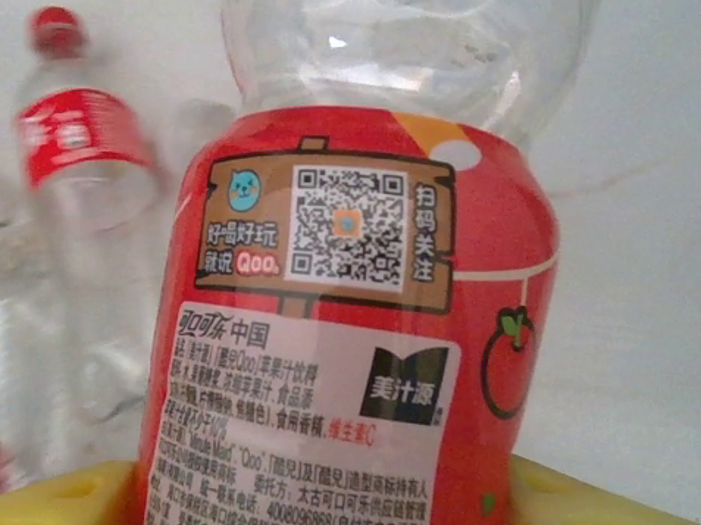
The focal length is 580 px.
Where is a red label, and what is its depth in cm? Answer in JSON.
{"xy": [77, 127], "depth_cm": 27.6}
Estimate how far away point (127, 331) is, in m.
0.248
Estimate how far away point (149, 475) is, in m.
0.075
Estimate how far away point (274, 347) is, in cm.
6.6
